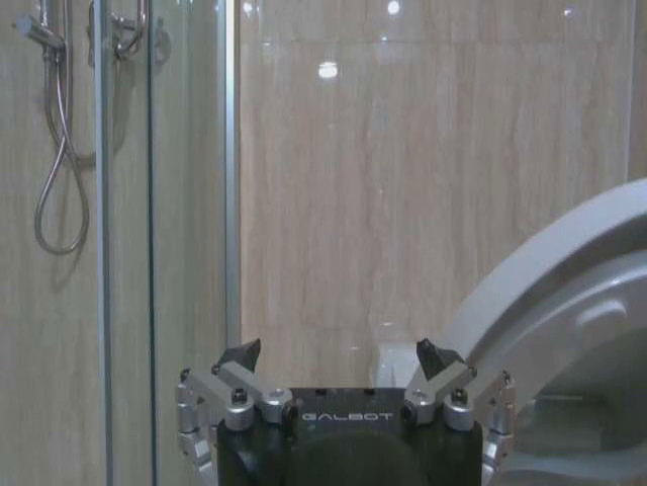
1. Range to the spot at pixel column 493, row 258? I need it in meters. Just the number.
0.866
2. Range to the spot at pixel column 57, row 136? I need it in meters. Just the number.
0.887
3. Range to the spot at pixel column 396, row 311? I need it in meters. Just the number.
0.872
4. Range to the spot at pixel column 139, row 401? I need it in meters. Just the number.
0.480
